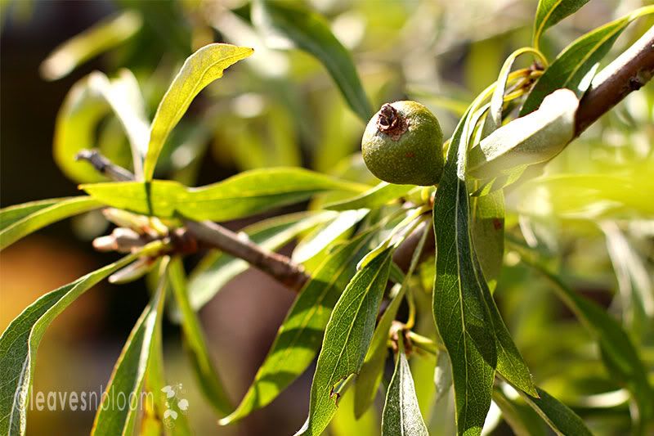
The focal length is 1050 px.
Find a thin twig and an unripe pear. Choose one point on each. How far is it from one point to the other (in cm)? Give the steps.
Thin twig: pixel (217, 233), depth ≈ 31.5 cm
Unripe pear: pixel (404, 145), depth ≈ 24.6 cm
Gap in the image plane ≈ 5.6 cm
Depth gap = 31.5 − 24.6 = 6.9 cm
Total distance = √(gap in the image plane² + depth gap²) = √(5.6² + 6.9²) = 8.9 cm
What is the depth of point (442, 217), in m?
0.247
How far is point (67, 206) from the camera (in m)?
0.308
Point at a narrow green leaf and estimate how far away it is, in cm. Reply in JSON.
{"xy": [468, 298], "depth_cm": 24.7}
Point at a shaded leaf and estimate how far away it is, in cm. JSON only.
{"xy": [220, 195], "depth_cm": 32.0}
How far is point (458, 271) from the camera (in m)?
0.248
